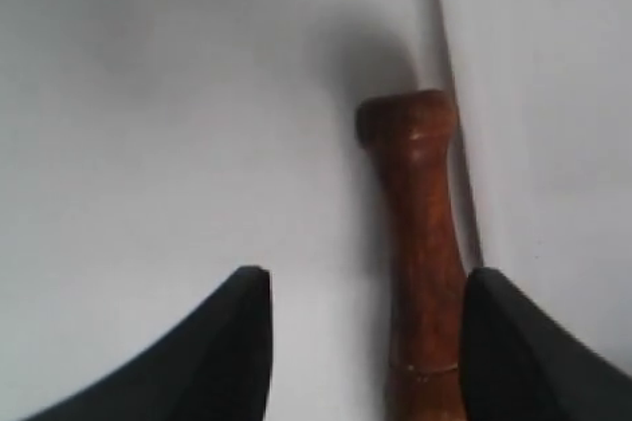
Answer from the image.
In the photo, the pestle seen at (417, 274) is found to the right of the gripper.
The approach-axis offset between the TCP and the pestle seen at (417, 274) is 39 millimeters.
